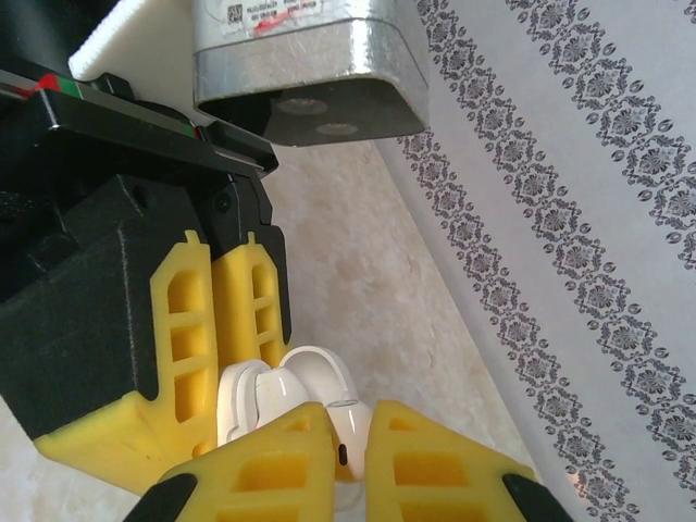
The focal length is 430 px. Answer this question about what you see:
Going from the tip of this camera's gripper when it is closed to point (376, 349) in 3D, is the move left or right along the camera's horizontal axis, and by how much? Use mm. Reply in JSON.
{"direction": "right", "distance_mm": 37}

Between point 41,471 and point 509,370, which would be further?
point 509,370

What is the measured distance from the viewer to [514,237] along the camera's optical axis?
0.649m

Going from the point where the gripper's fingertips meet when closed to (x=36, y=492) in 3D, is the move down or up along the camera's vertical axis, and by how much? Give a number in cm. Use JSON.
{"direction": "down", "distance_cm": 13.2}

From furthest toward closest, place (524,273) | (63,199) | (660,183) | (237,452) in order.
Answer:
1. (524,273)
2. (660,183)
3. (63,199)
4. (237,452)

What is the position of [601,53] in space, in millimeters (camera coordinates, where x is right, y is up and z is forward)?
(325, 271, 541)

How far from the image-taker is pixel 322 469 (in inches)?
2.56

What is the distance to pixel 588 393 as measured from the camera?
0.594m

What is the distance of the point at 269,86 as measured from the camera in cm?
7.5

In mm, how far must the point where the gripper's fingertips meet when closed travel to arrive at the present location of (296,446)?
24

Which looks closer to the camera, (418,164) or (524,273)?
(524,273)

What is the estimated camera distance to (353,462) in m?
0.083

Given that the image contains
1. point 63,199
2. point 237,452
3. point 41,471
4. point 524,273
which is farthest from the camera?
point 524,273

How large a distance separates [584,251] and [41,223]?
2.046 ft

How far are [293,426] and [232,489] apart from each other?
0.020m

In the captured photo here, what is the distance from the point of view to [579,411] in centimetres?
60.6

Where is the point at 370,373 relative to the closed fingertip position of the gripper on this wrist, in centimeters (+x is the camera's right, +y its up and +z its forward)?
(2.7, -10.2, 45.2)

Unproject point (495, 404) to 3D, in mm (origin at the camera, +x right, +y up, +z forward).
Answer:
(227, -214, 657)

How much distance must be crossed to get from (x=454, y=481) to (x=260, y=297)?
0.259ft

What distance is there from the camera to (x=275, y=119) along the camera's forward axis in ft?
0.306

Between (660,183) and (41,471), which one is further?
(660,183)

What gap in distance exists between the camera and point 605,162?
552 mm

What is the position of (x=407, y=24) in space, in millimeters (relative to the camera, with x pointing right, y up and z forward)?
(11, 46, 81)

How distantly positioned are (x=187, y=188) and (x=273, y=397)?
62 millimetres

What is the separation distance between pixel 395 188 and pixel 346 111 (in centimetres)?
70.2

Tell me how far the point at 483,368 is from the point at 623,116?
0.403 meters

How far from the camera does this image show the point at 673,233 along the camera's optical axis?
50.7cm
